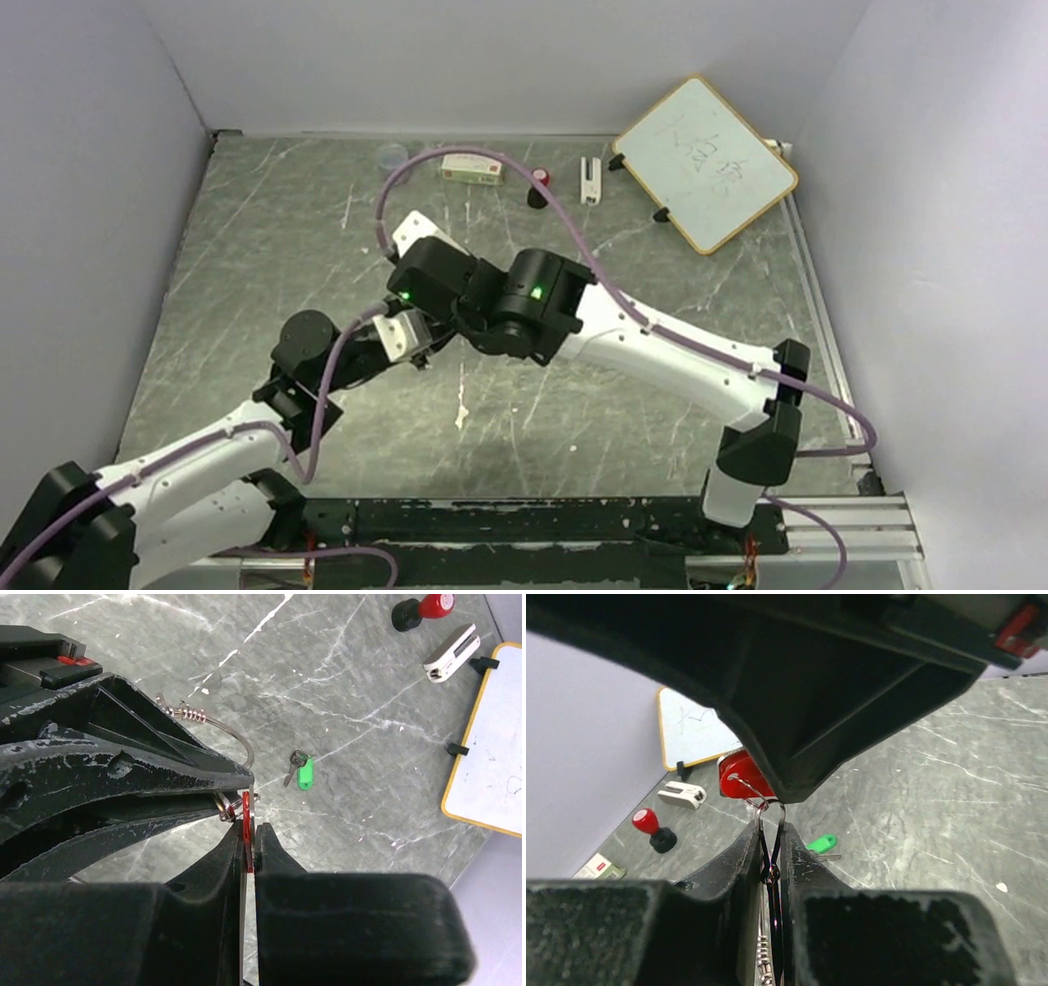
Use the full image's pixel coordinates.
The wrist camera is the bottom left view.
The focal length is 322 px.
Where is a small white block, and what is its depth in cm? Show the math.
Location: (450, 649)
Edges: (428, 677), (475, 631)
Size in the image = √((475 - 428)² + (677 - 631)²) = 66 px
Actual size ≈ 9.8 cm
Distance from the camera = focal length × actual size / size in the image = 322 × 9.8 / 66 = 47.8 cm
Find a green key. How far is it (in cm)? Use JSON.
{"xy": [303, 773], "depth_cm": 44.8}
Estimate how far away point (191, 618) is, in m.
0.357
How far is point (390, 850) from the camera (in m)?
0.549
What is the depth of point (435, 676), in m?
0.499
